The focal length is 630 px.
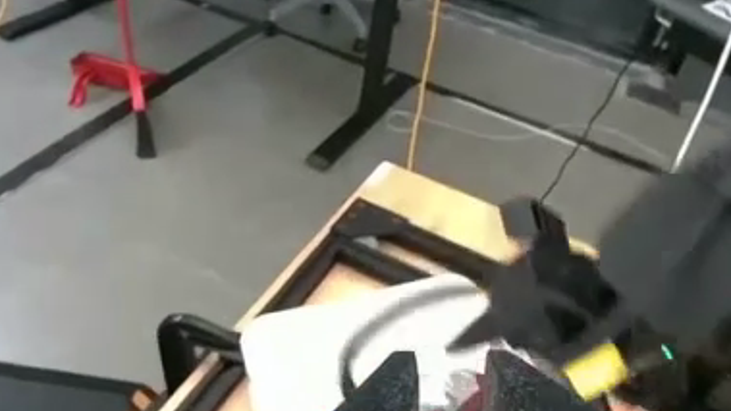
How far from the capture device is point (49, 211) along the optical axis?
1.771 m

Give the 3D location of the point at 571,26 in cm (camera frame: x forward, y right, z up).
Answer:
(313.8, 102.3, 88.3)

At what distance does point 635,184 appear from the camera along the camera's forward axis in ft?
7.424

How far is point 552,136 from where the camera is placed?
95.78 inches

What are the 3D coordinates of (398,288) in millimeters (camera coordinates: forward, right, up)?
(489, 26, -66)

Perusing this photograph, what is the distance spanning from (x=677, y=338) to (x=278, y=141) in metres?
1.934

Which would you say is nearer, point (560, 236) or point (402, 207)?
point (560, 236)

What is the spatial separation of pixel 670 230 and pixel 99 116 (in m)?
2.134

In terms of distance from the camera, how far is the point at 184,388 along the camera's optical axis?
479 mm

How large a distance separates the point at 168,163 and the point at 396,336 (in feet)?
5.467

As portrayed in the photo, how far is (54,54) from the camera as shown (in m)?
2.361

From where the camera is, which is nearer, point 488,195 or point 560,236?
point 560,236

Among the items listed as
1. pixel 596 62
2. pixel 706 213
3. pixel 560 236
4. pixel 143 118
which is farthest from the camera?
pixel 596 62

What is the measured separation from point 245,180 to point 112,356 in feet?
2.336

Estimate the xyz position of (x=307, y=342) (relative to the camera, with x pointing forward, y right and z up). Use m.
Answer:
(0.446, -0.042, -0.099)

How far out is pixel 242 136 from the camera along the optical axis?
214.2 centimetres

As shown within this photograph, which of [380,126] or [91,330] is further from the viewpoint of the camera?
[380,126]

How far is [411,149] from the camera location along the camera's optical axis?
2227 millimetres

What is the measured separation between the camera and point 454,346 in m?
0.411

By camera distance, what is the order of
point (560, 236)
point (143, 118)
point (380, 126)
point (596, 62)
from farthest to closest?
point (596, 62) > point (380, 126) > point (143, 118) > point (560, 236)

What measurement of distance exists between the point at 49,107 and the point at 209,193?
0.680m

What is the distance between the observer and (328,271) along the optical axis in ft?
1.966

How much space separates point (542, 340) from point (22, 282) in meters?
1.593
